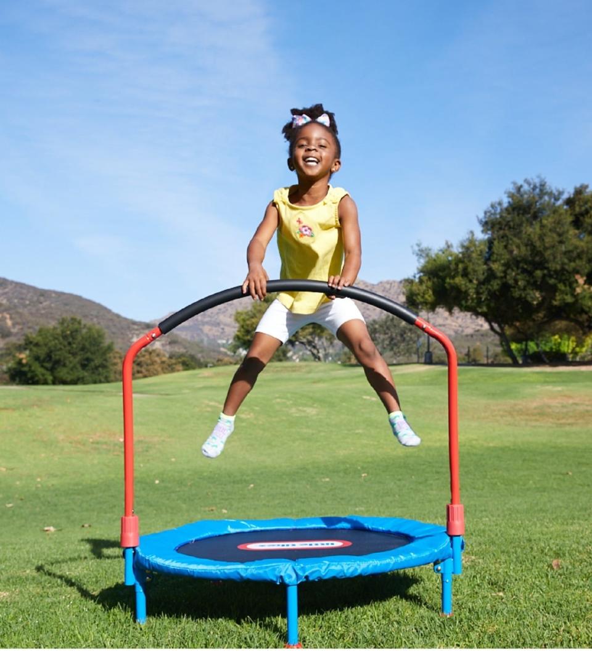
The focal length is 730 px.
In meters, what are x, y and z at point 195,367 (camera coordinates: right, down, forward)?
(-7.58, 3.17, 55.25)

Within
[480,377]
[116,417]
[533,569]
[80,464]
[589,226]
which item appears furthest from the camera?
[589,226]

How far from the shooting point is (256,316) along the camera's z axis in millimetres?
51156

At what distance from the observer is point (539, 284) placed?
1123 inches

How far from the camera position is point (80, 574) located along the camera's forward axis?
4.61m

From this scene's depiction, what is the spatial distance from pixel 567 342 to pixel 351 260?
38.0m

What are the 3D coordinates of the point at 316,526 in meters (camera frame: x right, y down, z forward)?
(0.12, 1.23, 4.47)

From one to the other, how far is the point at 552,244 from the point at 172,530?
1032 inches

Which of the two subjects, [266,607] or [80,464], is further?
[80,464]

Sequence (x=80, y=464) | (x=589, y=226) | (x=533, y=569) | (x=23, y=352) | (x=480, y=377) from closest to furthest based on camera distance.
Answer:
(x=533, y=569) < (x=80, y=464) < (x=480, y=377) < (x=589, y=226) < (x=23, y=352)

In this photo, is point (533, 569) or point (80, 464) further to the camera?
point (80, 464)

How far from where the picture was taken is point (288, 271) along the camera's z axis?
403 cm

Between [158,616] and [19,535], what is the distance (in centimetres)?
479

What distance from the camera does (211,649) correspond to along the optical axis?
2963 millimetres

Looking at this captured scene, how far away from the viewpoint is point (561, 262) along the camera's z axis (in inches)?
1085

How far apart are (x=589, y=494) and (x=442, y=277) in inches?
931

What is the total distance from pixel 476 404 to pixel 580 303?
1143cm

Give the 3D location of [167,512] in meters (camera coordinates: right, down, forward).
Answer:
(-1.52, 2.21, 8.66)

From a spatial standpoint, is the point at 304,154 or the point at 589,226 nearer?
the point at 304,154

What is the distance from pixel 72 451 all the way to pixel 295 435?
4.34 meters

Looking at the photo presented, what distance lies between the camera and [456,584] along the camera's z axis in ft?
12.9

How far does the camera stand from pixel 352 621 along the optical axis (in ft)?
10.8

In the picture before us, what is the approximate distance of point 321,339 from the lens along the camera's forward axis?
5809 centimetres
